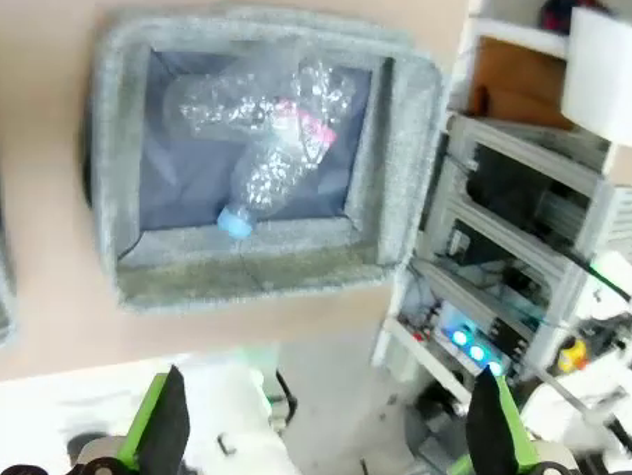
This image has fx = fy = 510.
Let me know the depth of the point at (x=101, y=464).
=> about 9.3 cm
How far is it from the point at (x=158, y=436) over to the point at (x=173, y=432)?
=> about 1.1 cm
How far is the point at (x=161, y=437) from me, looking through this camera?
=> about 11.5 cm
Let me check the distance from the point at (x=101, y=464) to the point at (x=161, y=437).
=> about 2.3 cm
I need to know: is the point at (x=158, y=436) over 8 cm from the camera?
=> yes
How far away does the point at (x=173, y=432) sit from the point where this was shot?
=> about 12.4 cm
